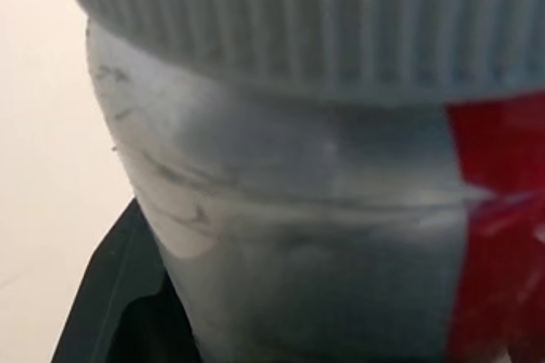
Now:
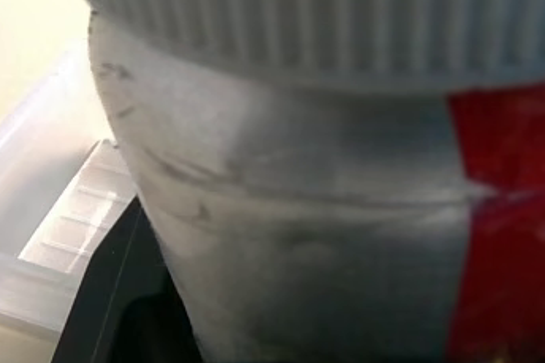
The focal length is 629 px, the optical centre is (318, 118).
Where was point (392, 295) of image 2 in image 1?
on the gripper
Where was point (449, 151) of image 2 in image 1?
moved
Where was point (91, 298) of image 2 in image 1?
on the gripper
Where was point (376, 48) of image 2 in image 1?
moved
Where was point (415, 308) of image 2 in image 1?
on the gripper
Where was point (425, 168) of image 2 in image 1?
moved
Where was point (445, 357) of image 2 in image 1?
on the gripper
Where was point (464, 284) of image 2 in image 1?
on the gripper
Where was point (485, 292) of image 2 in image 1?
on the gripper
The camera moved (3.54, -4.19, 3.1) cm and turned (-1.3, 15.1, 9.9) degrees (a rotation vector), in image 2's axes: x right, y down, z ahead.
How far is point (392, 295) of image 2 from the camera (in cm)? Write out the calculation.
In image 1: it moves with the camera, so can't triangulate
Estimated depth ≈ 6.2 cm
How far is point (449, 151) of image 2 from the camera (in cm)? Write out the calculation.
In image 1: it moved, so can't triangulate
Estimated depth ≈ 5.5 cm
